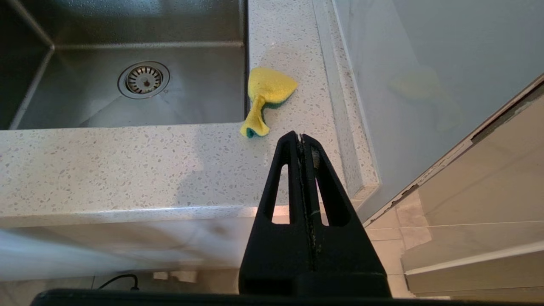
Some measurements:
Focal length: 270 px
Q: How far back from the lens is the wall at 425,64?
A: Close to 0.167 m.
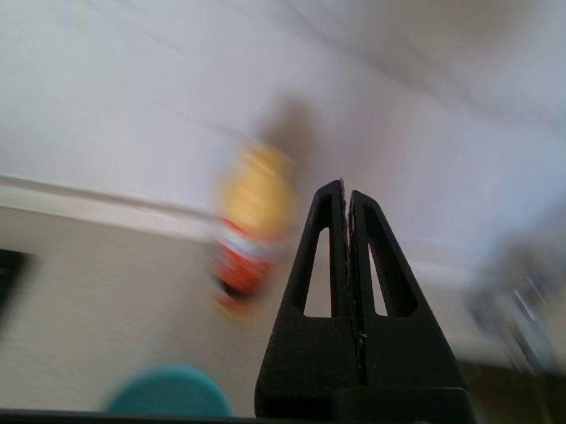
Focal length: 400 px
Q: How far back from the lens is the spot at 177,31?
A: Close to 0.291 m.
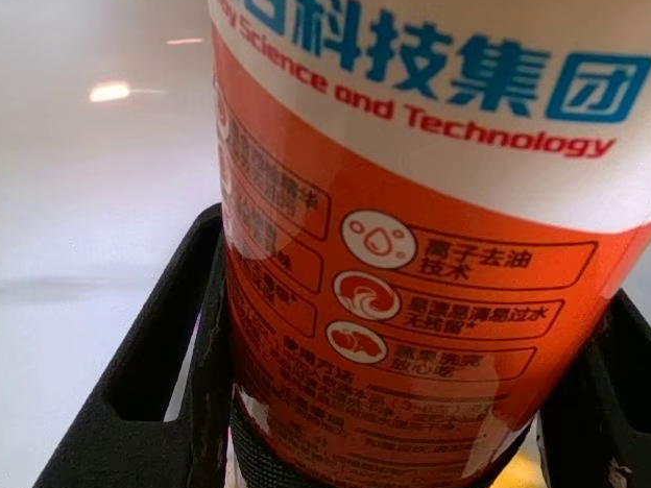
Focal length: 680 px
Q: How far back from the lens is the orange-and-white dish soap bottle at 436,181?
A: Close to 0.065 m.
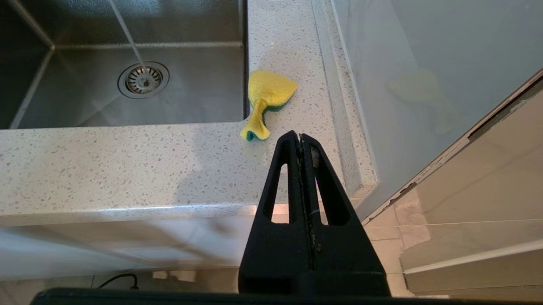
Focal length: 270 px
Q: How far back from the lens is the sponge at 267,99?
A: Close to 0.290 m.
